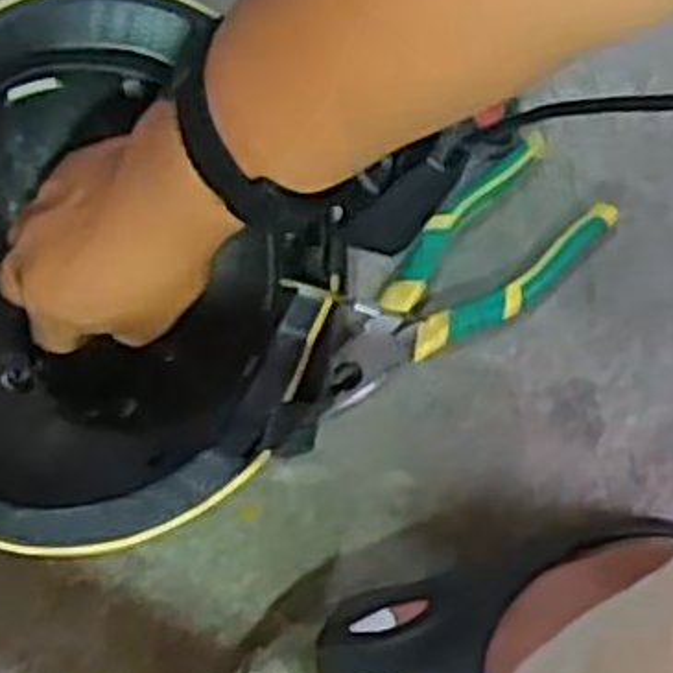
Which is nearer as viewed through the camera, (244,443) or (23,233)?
(244,443)

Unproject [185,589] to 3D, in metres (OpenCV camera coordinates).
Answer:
(-0.077, 0.129, 0.617)

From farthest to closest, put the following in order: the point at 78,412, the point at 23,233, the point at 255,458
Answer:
the point at 78,412 → the point at 23,233 → the point at 255,458

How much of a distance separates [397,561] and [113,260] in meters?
0.23

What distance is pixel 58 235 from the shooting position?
0.52m

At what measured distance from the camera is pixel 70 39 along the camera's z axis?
56.7 centimetres

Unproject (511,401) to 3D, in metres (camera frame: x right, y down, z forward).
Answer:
(0.094, 0.035, 0.652)

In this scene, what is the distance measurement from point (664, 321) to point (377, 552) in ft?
0.67

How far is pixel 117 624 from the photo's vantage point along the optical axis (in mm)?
612

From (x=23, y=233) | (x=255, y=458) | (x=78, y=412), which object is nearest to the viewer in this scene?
(x=255, y=458)

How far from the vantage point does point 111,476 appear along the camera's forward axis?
0.56m

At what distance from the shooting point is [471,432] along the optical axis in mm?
647

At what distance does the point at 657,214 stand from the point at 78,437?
34.0cm

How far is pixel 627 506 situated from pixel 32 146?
1.172 ft

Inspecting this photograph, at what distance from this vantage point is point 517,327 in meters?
0.66

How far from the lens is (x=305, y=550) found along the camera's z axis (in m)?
0.62

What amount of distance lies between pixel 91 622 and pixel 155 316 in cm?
18.2

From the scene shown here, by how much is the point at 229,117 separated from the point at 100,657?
314 mm

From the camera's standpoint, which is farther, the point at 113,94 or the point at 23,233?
the point at 113,94

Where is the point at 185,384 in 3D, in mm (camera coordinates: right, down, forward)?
(-77, 24, 612)

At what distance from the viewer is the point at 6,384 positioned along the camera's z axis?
59.9 centimetres

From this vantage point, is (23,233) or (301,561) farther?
(301,561)

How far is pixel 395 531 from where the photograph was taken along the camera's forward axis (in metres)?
0.63
